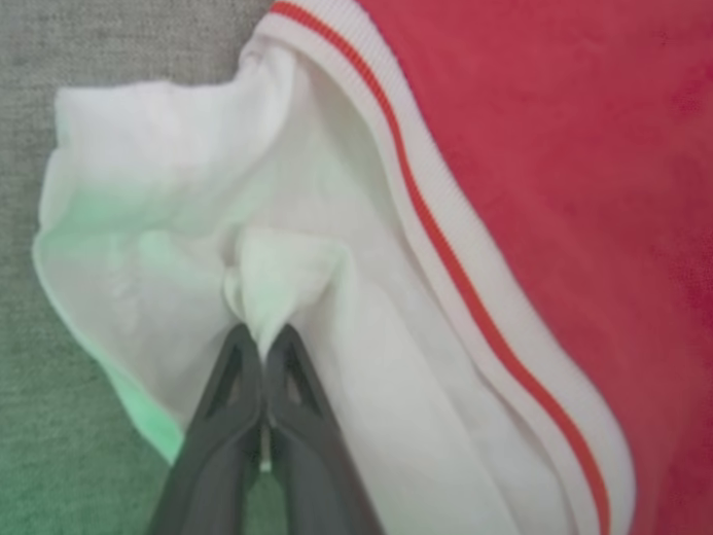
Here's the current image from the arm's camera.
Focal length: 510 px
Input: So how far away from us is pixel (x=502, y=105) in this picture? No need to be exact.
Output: around 123 millimetres
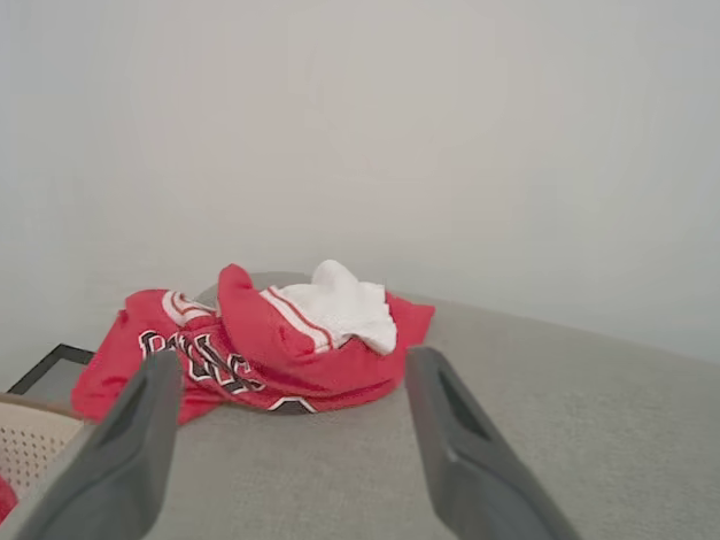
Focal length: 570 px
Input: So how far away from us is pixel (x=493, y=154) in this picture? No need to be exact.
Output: around 608 millimetres
